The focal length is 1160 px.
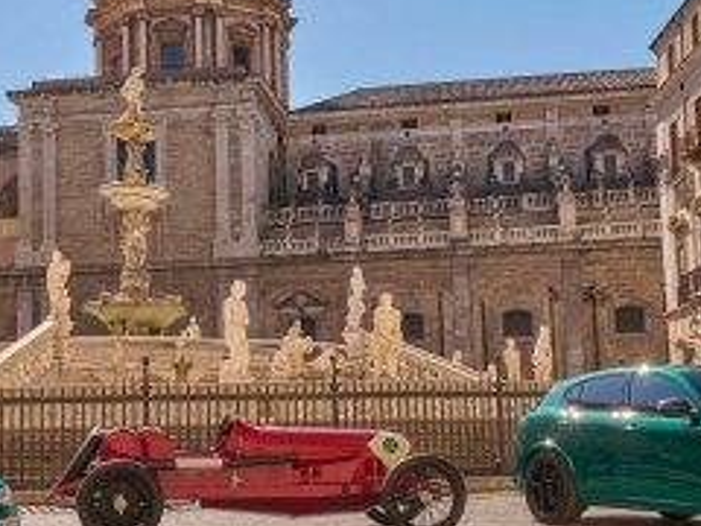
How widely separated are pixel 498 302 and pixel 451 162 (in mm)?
11407

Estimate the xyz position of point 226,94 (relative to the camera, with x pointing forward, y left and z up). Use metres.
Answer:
(53.04, 5.71, 7.66)

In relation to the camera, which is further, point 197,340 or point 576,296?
point 576,296

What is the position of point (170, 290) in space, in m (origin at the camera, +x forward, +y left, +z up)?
(51.48, 8.06, -1.24)

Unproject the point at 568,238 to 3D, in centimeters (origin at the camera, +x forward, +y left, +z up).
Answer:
(4996, -903, 101)

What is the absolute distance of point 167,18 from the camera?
197 ft

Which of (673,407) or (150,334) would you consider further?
(150,334)

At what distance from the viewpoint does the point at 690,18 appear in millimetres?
36796

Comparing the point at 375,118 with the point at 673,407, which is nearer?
the point at 673,407

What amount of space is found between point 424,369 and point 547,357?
16.5 feet

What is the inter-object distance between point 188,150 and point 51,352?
29375mm

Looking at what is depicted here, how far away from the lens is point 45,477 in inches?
560

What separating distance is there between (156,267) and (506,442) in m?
37.9

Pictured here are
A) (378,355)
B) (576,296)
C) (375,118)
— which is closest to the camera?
(378,355)

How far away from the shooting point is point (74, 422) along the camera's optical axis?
14510mm

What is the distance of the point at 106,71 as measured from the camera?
6149 centimetres

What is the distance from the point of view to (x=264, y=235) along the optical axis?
5251 cm

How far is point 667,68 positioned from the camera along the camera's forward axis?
3914 centimetres

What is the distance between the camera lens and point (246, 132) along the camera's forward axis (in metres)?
52.7

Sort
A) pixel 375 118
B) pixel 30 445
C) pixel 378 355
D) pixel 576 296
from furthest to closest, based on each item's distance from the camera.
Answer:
pixel 375 118 > pixel 576 296 > pixel 378 355 > pixel 30 445

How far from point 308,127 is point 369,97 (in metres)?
4.10

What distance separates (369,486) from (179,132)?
4528cm

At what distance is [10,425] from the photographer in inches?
570
